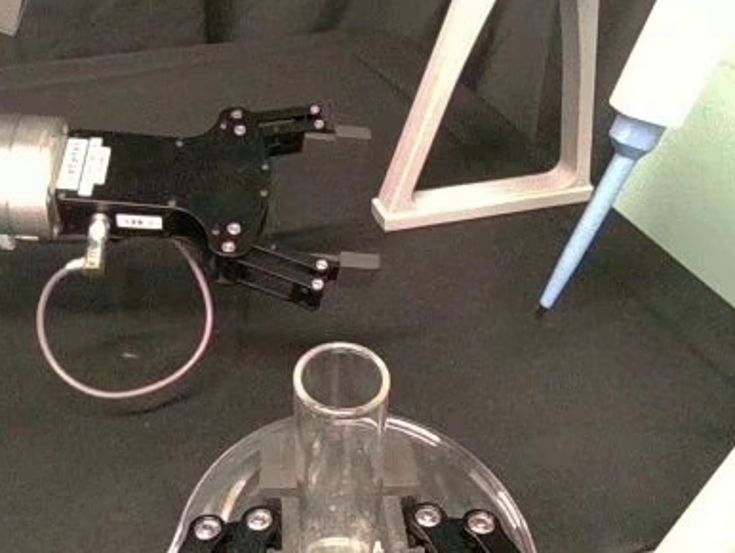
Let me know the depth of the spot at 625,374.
About 44.0 centimetres from the camera.
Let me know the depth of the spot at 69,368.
About 38.8 centimetres from the camera.
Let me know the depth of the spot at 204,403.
About 38.4 centimetres from the camera.
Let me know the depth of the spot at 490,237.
About 52.5 centimetres from the camera.
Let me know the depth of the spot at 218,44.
About 74.1 centimetres from the camera.
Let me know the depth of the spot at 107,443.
About 35.8 centimetres from the camera.
